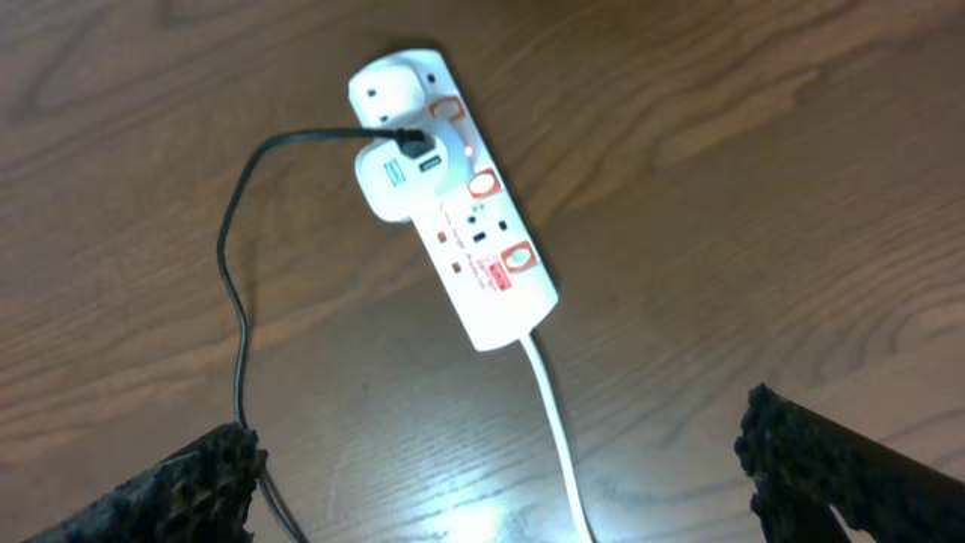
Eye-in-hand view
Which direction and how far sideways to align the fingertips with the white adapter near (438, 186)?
2.5 centimeters to the left
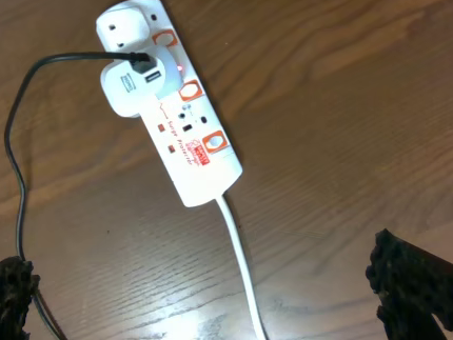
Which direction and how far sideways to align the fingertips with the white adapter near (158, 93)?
2.5 centimeters to the left
